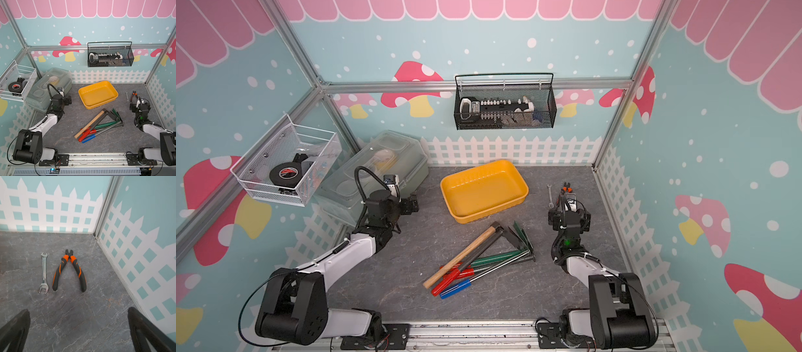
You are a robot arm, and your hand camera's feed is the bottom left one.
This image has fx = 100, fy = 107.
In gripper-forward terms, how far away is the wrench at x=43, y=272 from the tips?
17.7 cm
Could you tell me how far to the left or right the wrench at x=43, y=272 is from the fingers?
9.9 cm to the left
